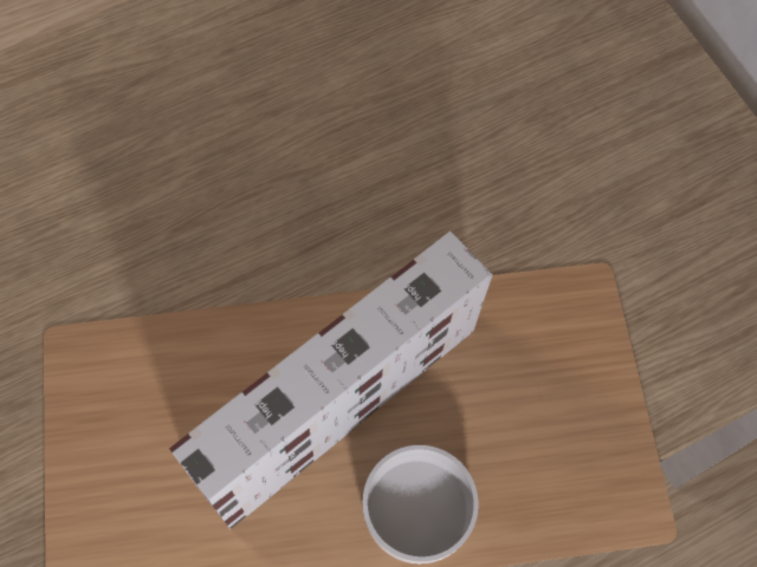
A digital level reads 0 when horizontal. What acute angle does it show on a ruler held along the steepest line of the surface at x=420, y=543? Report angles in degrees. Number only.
0
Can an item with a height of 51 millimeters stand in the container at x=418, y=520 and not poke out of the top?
nope
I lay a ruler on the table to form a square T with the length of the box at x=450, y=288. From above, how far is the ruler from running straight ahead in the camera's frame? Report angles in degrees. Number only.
40
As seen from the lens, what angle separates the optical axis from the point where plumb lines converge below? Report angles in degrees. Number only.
23
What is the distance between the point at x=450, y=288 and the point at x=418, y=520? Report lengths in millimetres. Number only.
189
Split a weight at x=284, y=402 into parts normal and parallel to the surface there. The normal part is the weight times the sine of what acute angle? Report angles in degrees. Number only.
90
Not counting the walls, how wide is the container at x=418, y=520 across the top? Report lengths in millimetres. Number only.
80
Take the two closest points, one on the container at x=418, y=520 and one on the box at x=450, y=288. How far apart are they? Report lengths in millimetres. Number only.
39
